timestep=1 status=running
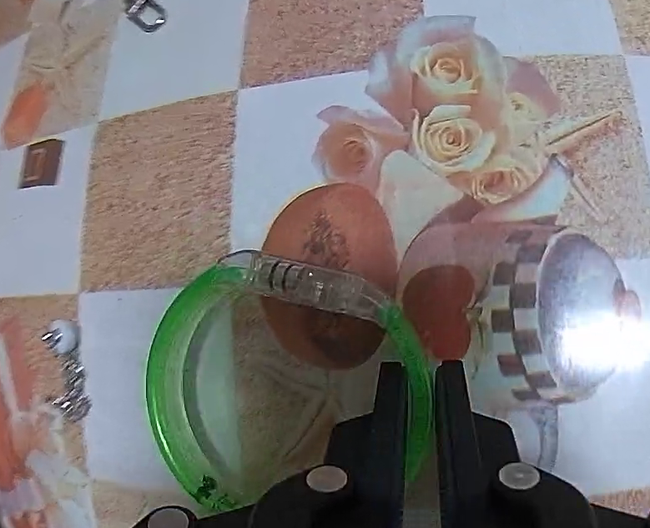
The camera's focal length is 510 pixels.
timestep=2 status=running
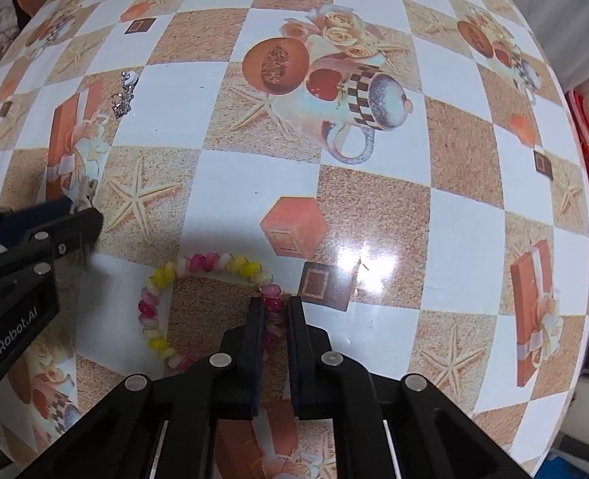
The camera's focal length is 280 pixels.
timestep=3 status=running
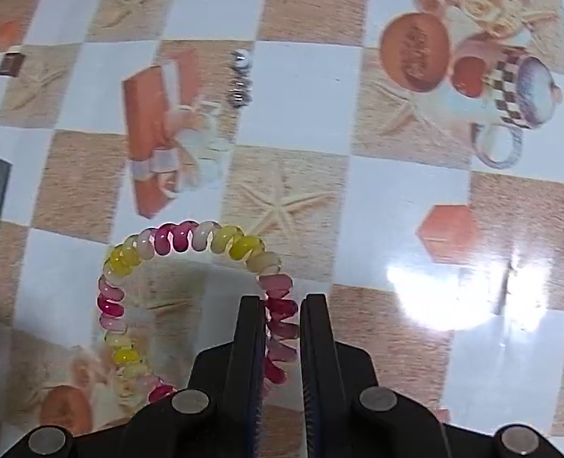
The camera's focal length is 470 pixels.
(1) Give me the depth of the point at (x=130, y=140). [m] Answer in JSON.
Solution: {"answer_m": 0.26}
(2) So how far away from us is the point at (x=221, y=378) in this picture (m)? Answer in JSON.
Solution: {"answer_m": 0.09}
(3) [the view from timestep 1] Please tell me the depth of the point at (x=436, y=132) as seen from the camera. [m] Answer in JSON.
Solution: {"answer_m": 0.15}
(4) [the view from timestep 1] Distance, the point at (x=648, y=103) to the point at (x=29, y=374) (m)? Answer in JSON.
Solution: {"answer_m": 0.24}
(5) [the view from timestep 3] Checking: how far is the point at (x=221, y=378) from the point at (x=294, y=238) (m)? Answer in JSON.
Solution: {"answer_m": 0.15}
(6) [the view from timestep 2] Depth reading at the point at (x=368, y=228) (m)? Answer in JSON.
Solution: {"answer_m": 0.14}
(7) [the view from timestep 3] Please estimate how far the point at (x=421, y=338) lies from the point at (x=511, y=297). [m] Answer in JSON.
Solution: {"answer_m": 0.05}
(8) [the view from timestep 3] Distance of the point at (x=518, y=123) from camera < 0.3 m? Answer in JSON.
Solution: {"answer": true}
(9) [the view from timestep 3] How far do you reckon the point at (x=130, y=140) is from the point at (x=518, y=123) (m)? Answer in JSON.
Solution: {"answer_m": 0.22}
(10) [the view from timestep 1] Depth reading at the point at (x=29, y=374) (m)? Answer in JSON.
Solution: {"answer_m": 0.17}
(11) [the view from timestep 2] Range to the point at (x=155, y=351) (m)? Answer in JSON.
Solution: {"answer_m": 0.12}
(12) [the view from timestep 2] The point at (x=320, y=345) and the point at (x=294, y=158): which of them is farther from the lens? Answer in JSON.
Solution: {"answer": "point at (x=294, y=158)"}
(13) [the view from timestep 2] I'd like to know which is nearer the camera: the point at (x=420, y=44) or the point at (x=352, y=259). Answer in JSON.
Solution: {"answer": "point at (x=352, y=259)"}
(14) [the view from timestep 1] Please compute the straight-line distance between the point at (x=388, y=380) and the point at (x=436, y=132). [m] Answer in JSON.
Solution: {"answer_m": 0.08}
